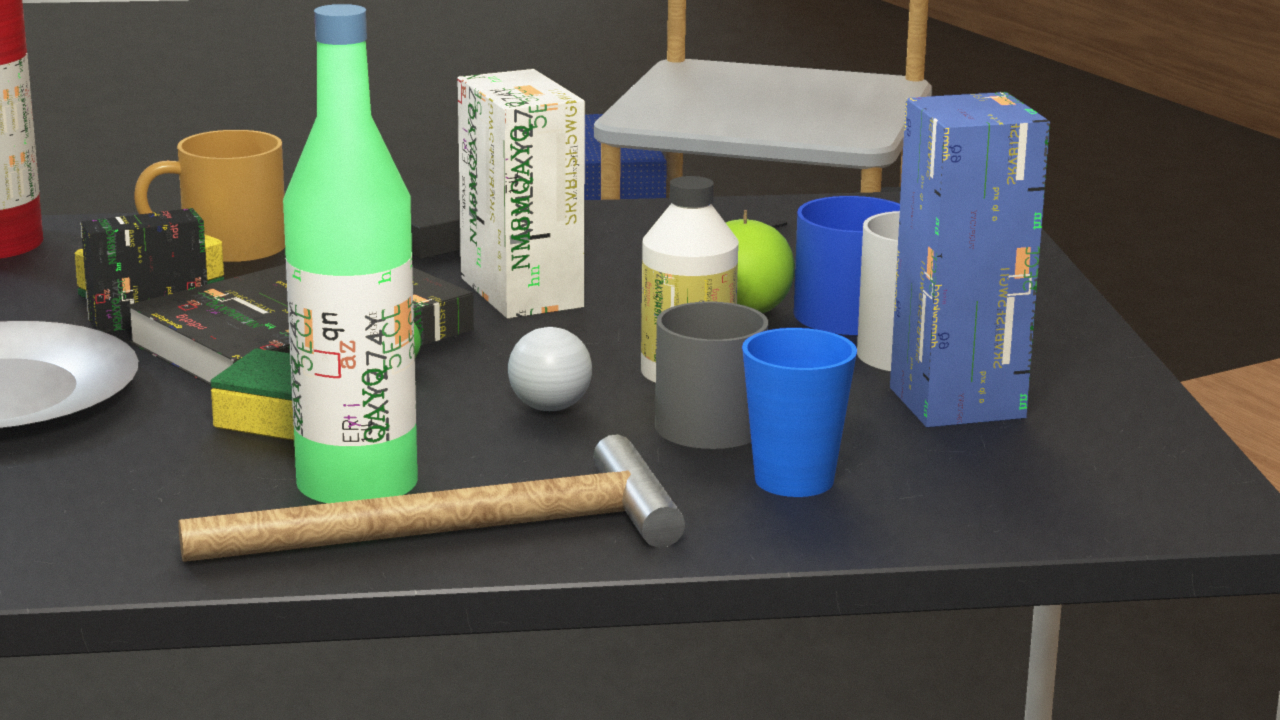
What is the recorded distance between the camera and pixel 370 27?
5785mm

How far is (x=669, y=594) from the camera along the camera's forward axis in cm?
135.2

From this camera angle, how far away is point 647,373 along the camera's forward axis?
64.26 inches

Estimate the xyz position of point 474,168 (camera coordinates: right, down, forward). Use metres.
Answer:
(-0.125, -0.144, 1.756)

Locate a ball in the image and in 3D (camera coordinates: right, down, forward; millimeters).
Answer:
(550, 369), at (-59, 6, 1544)

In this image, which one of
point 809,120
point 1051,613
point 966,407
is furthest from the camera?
point 809,120

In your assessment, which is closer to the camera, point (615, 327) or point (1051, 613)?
point (615, 327)

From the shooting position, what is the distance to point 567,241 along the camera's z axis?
1.738 meters

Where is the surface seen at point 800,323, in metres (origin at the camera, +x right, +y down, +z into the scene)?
(0.120, -0.027, 1.738)

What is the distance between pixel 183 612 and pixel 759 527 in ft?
1.138

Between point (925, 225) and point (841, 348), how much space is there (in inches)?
4.78

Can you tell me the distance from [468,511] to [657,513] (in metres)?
0.113

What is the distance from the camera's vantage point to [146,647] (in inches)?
52.05

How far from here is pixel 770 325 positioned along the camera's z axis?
1734mm

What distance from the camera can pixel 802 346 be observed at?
1478 millimetres

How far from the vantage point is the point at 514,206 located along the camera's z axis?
5.609ft

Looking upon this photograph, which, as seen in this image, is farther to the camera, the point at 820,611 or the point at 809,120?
the point at 809,120

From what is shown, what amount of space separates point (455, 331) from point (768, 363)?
35.7 centimetres
